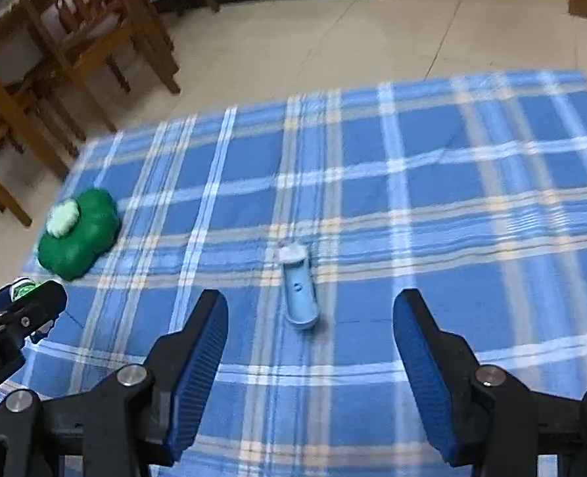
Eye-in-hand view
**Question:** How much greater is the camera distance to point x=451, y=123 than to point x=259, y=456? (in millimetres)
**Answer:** 91 mm behind.

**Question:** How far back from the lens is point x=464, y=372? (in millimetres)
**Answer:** It's about 79 mm away.

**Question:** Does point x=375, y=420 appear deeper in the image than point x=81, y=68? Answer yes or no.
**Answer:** no

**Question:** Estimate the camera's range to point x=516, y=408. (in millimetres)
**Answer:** 65 mm or so.

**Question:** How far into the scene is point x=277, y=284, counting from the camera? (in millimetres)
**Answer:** Roughly 266 mm from the viewpoint.

